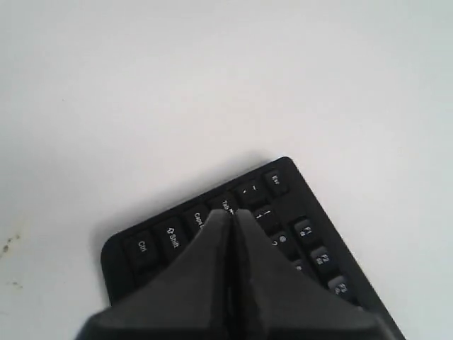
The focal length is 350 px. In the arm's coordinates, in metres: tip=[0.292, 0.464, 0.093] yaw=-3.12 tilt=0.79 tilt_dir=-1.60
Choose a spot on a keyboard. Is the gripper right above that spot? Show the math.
Keyboard: at (274, 190)
Spot straight below the gripper: (215, 283)
Error right in the image ≈ 0.036 m
Error up in the image ≈ 0.055 m
Image right, in the arm's axes = (cos(yaw), sin(yaw)) = (cos(-3.12), sin(-3.12)) = (-1.000, -0.022)
Image up, in the arm's axes = (-sin(yaw), cos(yaw)) = (0.022, -1.000)
Move = error right × image right + error up × image up = 0.036 × (-1.000, -0.022) + 0.055 × (0.022, -1.000) = (-0.035, -0.056) m
New position = tip + move = (0.292, 0.464) + (-0.035, -0.056) = (0.257, 0.408) m
Length of the move = √((-0.035)² + (-0.056)²) = 0.066 m
Lined up (within 0.02 m)? 0.066 ≥ 0.02, so no
